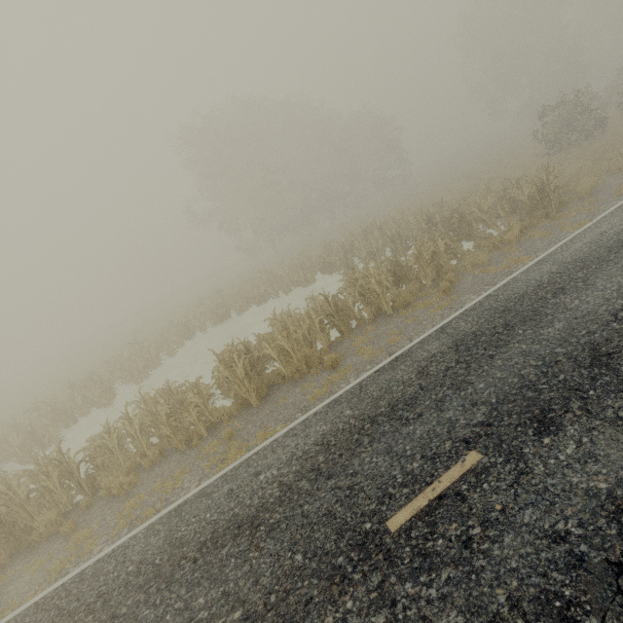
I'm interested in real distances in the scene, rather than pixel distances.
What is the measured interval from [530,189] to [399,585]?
15.4 metres

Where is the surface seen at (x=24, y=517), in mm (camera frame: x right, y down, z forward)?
(-7931, 5695, 8617)

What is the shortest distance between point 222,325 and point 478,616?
70.4 ft

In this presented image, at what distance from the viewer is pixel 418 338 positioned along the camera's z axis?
28.6ft

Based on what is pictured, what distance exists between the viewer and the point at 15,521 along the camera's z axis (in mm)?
8320

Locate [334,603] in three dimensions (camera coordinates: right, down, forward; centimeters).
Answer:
(29, 365, 390)

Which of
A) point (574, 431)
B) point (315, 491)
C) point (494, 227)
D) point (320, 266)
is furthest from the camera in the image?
point (320, 266)

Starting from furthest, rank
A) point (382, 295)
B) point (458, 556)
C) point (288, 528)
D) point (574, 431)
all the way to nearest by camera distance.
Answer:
point (382, 295) → point (288, 528) → point (574, 431) → point (458, 556)

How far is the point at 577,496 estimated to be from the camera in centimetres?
379

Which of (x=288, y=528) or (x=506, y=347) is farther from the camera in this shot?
(x=506, y=347)

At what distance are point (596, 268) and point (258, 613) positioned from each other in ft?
33.0

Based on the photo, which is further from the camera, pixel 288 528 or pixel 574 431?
pixel 288 528

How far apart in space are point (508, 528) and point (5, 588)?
10.8 m

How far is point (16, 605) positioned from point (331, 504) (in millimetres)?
7308

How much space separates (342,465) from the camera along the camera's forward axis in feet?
18.9

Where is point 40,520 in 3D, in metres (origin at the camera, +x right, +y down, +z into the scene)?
(-7.11, 5.48, 8.17)

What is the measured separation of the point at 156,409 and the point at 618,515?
1086 cm

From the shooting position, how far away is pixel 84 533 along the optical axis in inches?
298

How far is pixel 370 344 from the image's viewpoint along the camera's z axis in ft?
32.5

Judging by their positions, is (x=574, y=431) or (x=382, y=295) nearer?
(x=574, y=431)

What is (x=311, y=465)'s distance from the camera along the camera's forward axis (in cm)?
613

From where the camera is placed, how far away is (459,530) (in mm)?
4012

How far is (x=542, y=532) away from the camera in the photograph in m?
3.63
